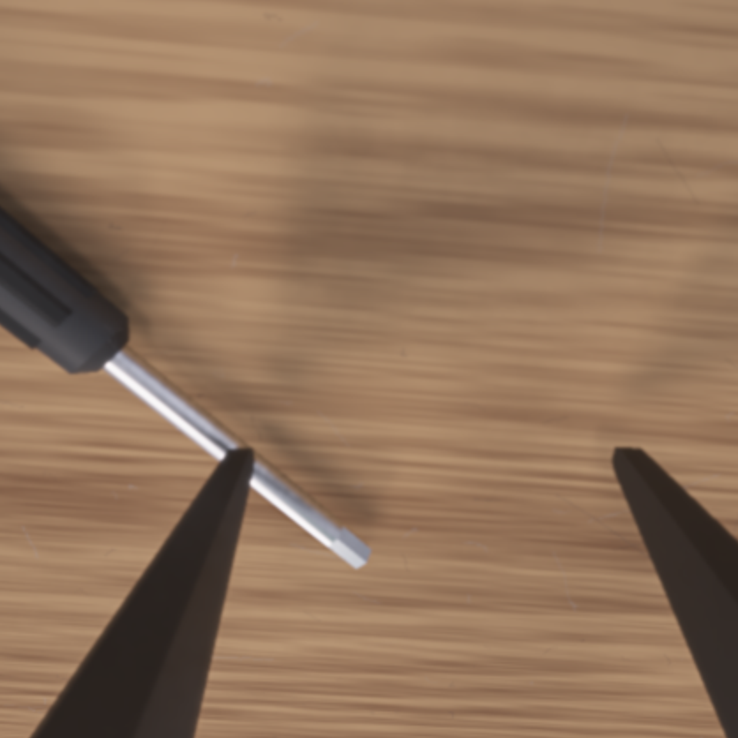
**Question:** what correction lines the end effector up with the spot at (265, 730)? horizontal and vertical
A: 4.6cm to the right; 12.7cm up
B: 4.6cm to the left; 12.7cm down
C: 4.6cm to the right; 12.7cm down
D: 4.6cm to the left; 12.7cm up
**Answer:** B

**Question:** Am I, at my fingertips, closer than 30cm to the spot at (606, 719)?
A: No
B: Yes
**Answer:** B

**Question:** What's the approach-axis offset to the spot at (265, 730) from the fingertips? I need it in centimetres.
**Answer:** 1.1cm.

